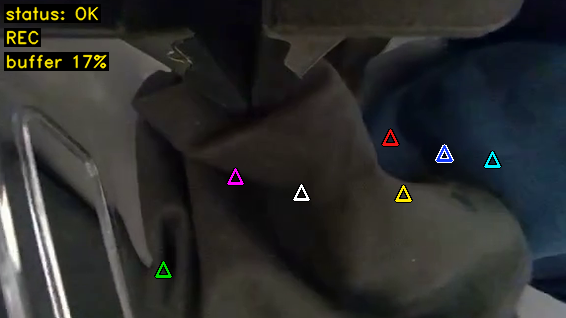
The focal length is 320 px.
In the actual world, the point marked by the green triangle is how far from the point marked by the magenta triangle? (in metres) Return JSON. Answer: {"result_m": 0.039}
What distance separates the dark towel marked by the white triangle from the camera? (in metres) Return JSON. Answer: {"result_m": 0.101}
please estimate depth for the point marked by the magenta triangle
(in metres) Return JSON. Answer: {"result_m": 0.106}
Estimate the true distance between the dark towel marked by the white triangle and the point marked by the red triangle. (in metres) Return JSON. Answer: {"result_m": 0.069}
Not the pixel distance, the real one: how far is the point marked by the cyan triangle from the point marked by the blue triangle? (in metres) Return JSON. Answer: {"result_m": 0.018}
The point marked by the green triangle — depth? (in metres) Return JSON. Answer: {"result_m": 0.104}
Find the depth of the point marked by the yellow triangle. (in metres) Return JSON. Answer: {"result_m": 0.098}
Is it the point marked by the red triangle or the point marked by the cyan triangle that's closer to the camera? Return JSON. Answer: {"result": "point marked by the cyan triangle"}
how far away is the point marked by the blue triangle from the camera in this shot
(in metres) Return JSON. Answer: {"result_m": 0.139}
